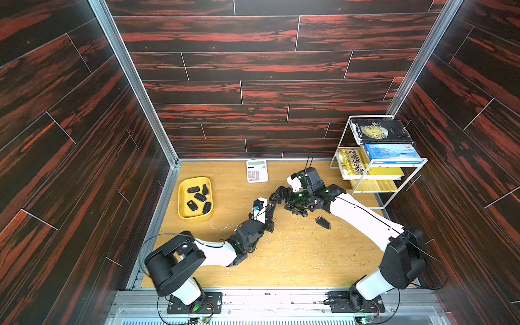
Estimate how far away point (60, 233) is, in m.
0.55
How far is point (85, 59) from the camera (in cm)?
63.6
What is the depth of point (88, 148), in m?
0.65
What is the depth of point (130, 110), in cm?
86.2
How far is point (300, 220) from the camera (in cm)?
98.3
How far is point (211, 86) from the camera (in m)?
0.89
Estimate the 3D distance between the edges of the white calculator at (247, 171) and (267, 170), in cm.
11.5
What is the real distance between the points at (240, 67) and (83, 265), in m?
0.90
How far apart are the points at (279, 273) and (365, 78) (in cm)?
91.8
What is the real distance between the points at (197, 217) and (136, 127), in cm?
49.3
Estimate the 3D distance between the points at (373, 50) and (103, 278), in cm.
133.1
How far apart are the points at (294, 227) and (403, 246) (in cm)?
55.1
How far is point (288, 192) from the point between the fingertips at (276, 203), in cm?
11.0
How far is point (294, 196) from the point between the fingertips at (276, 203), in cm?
11.8
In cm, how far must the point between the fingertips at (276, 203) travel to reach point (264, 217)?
11.9
